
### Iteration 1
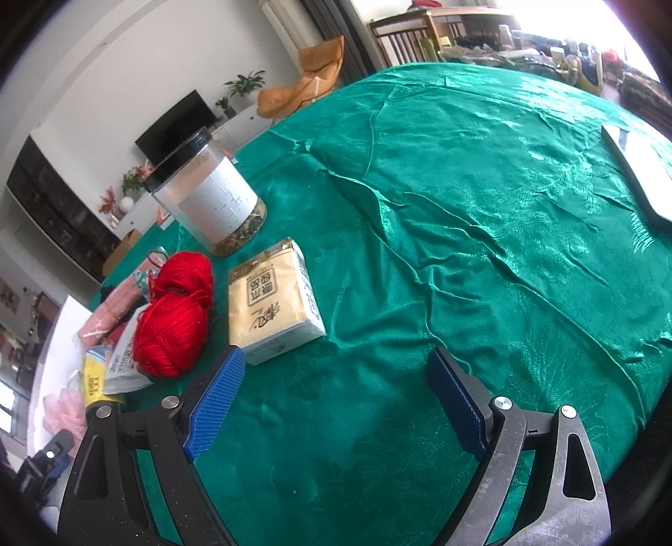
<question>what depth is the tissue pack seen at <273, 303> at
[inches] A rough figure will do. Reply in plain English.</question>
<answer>The tissue pack seen at <273, 303> sits about 6 in away.</answer>

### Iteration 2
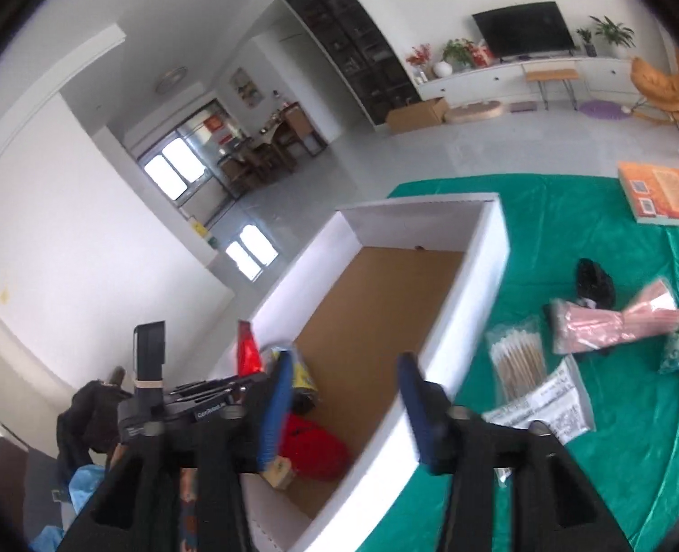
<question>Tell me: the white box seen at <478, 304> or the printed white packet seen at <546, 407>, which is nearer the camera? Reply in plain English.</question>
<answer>It looks like the printed white packet is nearer.</answer>
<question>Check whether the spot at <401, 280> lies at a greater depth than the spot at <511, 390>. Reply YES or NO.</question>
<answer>YES</answer>
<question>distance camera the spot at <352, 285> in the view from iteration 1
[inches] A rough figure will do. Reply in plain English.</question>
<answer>The depth is 6 in.</answer>
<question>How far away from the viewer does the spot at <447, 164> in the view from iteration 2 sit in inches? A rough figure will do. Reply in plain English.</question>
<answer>I'd estimate 69 in.</answer>
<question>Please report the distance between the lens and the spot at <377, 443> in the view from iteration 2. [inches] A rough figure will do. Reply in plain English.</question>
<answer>Approximately 8 in.</answer>
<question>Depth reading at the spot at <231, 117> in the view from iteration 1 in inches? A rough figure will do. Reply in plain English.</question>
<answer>It's 89 in away.</answer>
